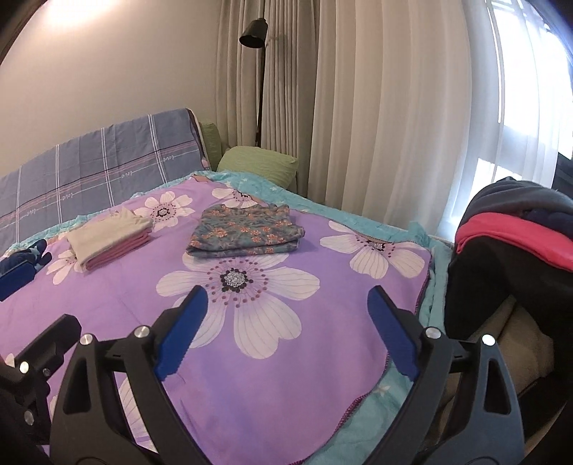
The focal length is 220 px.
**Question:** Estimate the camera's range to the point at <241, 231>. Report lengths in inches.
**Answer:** Its depth is about 16.5 inches.

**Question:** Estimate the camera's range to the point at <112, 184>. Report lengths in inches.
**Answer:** Its depth is about 33.2 inches.

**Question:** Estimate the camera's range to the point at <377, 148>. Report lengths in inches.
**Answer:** Its depth is about 31.1 inches.

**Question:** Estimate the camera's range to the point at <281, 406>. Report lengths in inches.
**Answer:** Its depth is about 6.8 inches.

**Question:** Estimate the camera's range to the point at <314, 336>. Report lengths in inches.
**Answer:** Its depth is about 9.9 inches.

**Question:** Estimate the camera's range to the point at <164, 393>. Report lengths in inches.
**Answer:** Its depth is about 1.7 inches.

